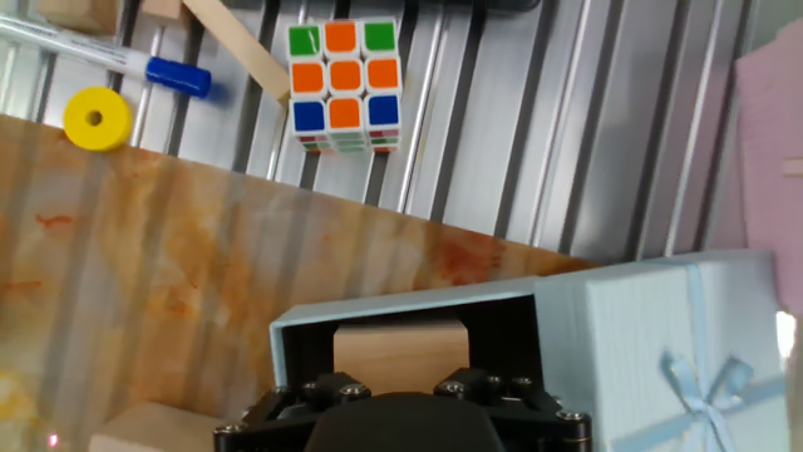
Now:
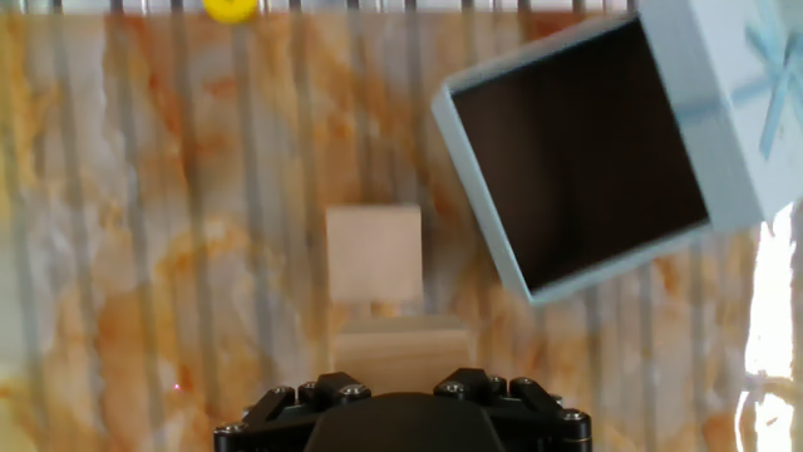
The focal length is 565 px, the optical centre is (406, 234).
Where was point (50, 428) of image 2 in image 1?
out of view
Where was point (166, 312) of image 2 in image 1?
out of view
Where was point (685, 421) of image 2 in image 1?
out of view
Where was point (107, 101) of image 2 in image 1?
out of view
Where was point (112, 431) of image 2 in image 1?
out of view
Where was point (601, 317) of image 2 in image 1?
out of view
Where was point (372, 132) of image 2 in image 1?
[219, 318]
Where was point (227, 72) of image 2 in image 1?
[69, 207]
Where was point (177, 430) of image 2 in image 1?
out of view
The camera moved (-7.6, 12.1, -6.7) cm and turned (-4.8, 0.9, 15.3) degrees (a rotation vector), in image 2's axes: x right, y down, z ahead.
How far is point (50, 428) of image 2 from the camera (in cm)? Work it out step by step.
Same point in image 1: out of view, so can't triangulate
Depth by eye ~ 39.9 cm
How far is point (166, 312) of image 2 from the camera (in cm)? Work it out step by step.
Same point in image 1: out of view, so can't triangulate
Depth by eye ~ 39.8 cm
